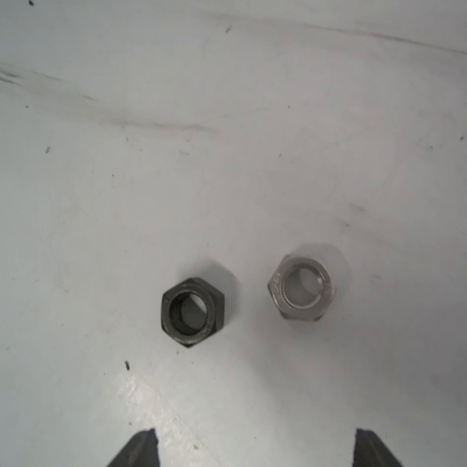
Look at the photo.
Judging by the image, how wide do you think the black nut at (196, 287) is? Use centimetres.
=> About 2.7 centimetres.
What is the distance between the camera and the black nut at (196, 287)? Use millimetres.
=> Estimated at 132 millimetres.
